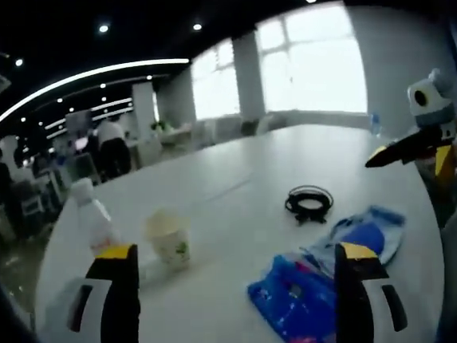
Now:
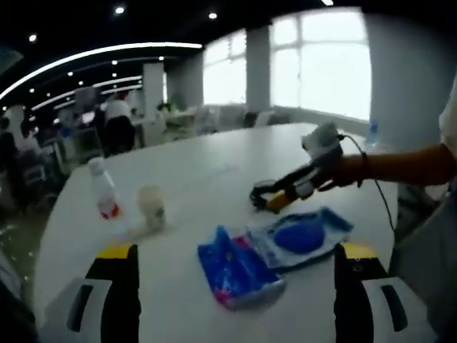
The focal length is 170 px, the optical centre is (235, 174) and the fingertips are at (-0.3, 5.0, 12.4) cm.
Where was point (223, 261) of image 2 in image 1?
[288, 299]
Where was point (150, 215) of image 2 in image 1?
[168, 253]
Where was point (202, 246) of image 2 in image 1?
[254, 286]
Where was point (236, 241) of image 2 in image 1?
[298, 269]
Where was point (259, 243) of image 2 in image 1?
[325, 264]
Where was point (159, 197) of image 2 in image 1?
[180, 227]
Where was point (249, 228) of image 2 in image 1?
[304, 247]
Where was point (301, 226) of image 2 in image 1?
[357, 231]
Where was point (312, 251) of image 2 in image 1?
[377, 258]
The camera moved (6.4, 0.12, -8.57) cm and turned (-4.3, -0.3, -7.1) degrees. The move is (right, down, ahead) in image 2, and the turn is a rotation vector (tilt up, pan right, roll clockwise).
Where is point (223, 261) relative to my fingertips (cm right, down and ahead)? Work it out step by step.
Match in image 1: (288, 299)
Lens distortion: too large to triangulate
Depth by eye ≈ 24.8 cm
Right of the camera ≈ -2.0 cm
Down from the camera ≈ 14.0 cm
Offset = (right, down, depth) − fingertips = (-2.0, 14.0, 24.8) − (-0.3, 5.0, 12.4) = (-1.7, 9.0, 12.4) cm
Between the fingers? no
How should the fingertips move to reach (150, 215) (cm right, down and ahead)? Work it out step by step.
Match in image 1: (168, 253)
Lens distortion: too large to triangulate
Depth by eye ≈ 30.6 cm
Right of the camera ≈ -17.3 cm
Down from the camera ≈ 8.3 cm
Offset = (right, down, depth) − fingertips = (-17.3, 8.3, 30.6) − (-0.3, 5.0, 12.4) = (-17.0, 3.3, 18.2) cm
Between the fingers? no
